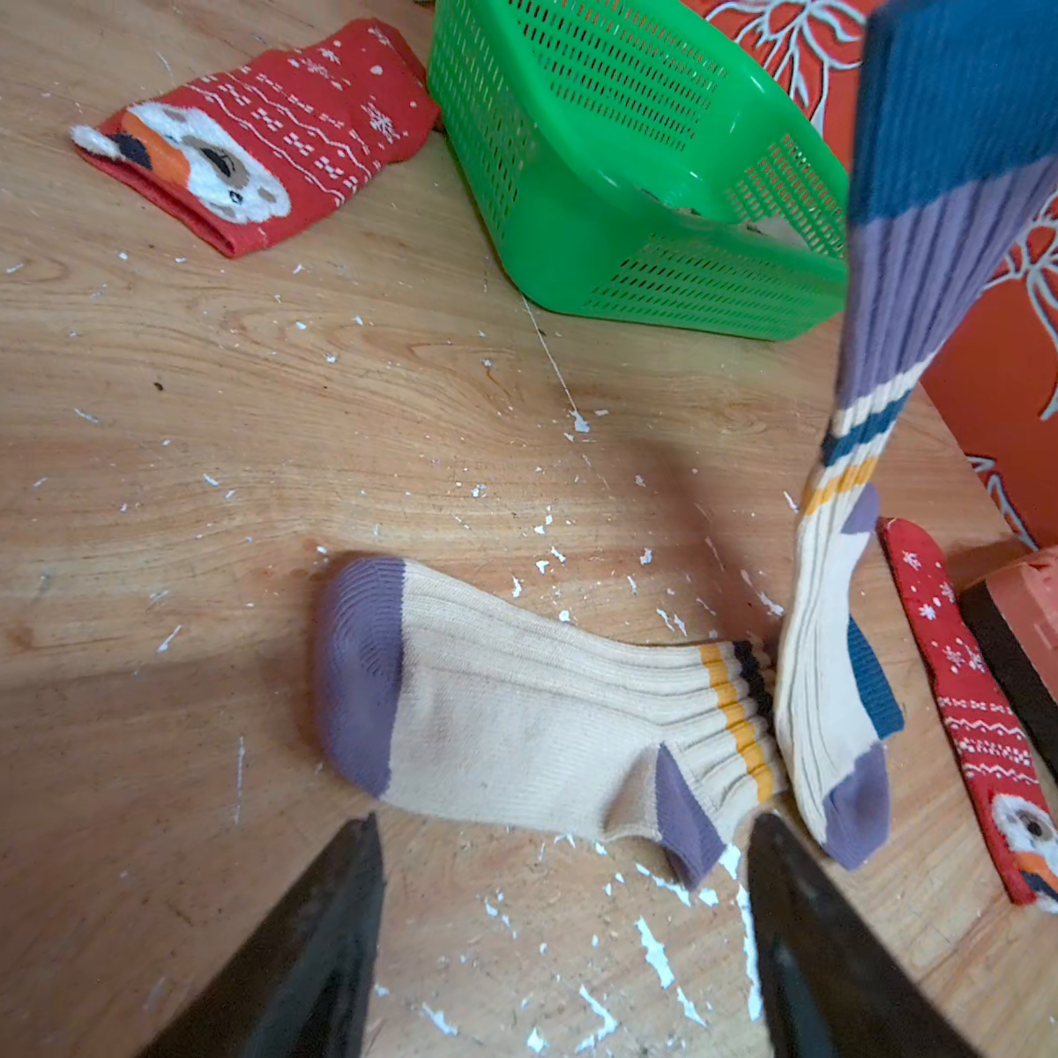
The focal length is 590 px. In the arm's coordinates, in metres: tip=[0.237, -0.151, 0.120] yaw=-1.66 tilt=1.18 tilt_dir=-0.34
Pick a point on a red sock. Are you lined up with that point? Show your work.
Red sock: at (990, 743)
Spot straight below the gripper: (362, 907)
Offset right in the picture ≈ 0.379 m
Offset up in the picture ≈ 0.098 m
Picture right, in the arm's axes = (cos(yaw), sin(yaw)) = (cos(-1.66), sin(-1.66)) = (-0.089, -0.996)
Picture up, in the arm's axes = (-sin(yaw), cos(yaw)) = (0.996, -0.089)
Move = offset right × picture right + offset up × picture up = 0.379 × (-0.089, -0.996) + 0.098 × (0.996, -0.089) = (0.064, -0.386) m
Goal = tip + move = (0.237, -0.151) + (0.064, -0.386) = (0.301, -0.537) m
Length of the move = √(0.064² + (-0.386)²) = 0.391 m
Lined up (within 0.02 m)? 0.391 ≥ 0.02, so no
